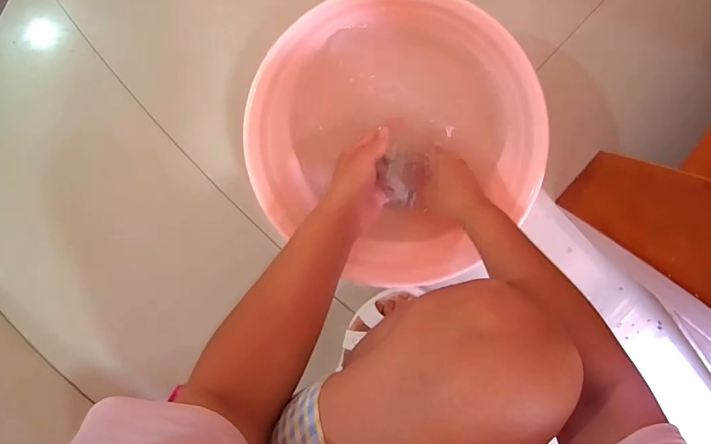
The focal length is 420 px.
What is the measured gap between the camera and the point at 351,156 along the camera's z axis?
1.363 ft

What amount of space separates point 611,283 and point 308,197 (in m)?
0.47

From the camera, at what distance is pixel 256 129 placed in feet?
1.43

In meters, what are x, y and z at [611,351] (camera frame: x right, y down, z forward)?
(0.190, 0.105, 0.264)

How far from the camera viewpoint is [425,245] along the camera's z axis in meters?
0.50

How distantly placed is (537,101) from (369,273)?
260mm

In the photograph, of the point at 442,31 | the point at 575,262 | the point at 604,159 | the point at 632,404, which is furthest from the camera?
the point at 575,262

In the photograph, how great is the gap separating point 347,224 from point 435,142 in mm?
157

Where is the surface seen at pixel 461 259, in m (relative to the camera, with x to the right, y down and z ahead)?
(0.122, 0.045, 0.474)

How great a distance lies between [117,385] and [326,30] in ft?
2.38

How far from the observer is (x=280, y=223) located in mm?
459

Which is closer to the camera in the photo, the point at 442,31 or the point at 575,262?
the point at 442,31

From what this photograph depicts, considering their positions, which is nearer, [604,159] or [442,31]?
[442,31]

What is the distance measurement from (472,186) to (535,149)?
83mm

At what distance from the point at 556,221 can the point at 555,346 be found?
36.5 centimetres

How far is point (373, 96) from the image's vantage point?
46.9 centimetres

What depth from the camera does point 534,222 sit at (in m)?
0.53

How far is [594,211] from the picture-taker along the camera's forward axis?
0.42 m

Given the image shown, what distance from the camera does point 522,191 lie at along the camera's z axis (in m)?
0.43

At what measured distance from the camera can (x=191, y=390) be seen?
315 millimetres

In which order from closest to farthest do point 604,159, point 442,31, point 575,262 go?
point 442,31
point 604,159
point 575,262

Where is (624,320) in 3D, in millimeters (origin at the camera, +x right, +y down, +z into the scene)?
(437, 176, 576)

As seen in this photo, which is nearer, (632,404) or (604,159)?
(632,404)
